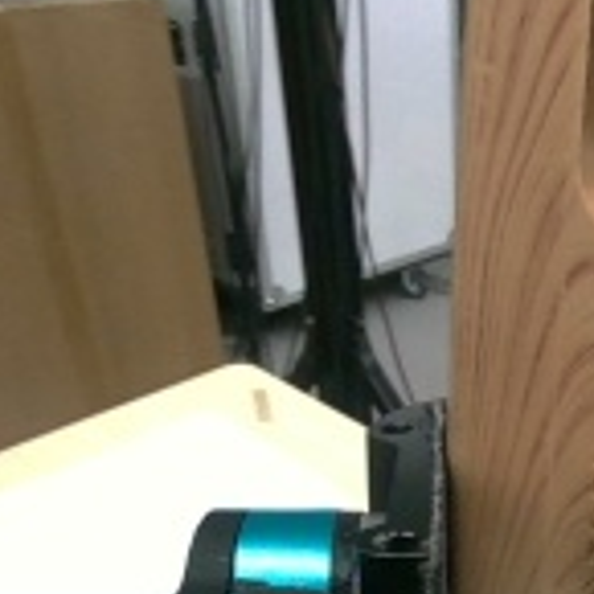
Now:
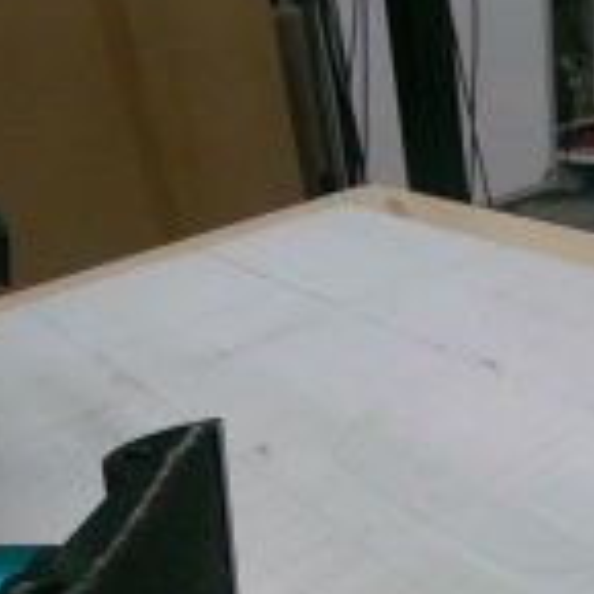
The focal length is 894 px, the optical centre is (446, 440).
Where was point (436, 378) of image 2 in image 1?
out of view
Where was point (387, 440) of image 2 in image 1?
out of view
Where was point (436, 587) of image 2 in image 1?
out of view
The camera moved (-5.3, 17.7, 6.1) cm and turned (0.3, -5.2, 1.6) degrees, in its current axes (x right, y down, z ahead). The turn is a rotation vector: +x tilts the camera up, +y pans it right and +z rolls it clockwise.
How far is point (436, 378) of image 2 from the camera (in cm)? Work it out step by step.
Match in image 1: out of view, so can't triangulate
Estimated depth ~ 43.2 cm
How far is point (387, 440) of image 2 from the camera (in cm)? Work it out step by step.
Match in image 1: out of view, so can't triangulate
Estimated depth ~ 38.8 cm
